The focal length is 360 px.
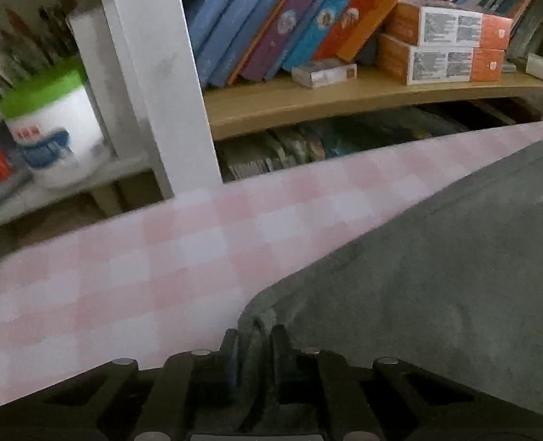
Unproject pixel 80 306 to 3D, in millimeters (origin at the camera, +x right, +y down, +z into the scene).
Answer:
(-117, 51, 193)

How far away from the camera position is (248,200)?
24.9cm

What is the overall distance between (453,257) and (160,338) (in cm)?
16.7

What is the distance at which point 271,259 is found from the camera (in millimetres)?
209

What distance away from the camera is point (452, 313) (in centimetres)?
15.5

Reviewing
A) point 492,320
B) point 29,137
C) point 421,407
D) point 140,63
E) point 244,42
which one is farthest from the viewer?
point 244,42

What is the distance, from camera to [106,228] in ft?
0.794

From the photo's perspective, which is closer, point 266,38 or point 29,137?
point 29,137

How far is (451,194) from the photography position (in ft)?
0.716

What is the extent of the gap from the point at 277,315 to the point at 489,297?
112 millimetres

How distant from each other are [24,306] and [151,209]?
0.116 m

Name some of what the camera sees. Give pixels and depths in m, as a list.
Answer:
- pink-and-white checked tabletop (143, 264): 0.214 m
- white post (148, 54): 0.190 m
- grey fleece garment (473, 278): 0.169 m
- green-lidded tub (52, 130): 0.246 m
- wooden shelf (353, 97): 0.287 m

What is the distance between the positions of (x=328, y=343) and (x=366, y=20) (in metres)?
0.291

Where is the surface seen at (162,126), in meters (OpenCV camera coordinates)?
(-0.072, -0.063, 0.224)

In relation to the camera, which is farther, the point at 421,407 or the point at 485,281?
the point at 485,281

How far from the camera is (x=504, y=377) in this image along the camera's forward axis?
0.413 ft

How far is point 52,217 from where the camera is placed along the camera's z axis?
0.291 meters

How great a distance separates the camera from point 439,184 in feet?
0.820
